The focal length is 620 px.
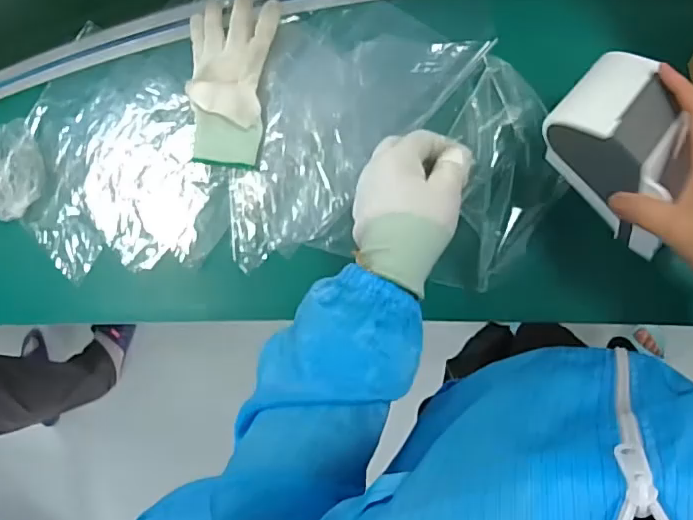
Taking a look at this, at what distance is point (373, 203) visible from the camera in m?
0.410

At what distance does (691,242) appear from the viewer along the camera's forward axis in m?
0.340

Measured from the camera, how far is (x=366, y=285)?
1.288 feet

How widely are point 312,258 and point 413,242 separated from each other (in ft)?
0.602

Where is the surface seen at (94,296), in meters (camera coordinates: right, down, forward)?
(-0.288, 0.036, 0.665)

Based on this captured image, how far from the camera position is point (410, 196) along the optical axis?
0.404 meters

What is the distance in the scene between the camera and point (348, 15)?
1.860 feet

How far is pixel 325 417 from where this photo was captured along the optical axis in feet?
1.195

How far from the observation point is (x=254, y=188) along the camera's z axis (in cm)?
58.6

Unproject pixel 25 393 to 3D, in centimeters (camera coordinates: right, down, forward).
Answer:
(-72.2, 28.1, 122.8)

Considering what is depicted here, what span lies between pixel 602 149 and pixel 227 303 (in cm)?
38.8

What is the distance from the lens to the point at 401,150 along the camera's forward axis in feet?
1.373

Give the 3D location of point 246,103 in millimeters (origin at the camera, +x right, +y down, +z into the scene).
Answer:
(-93, -152, 575)

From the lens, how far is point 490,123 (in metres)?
0.515
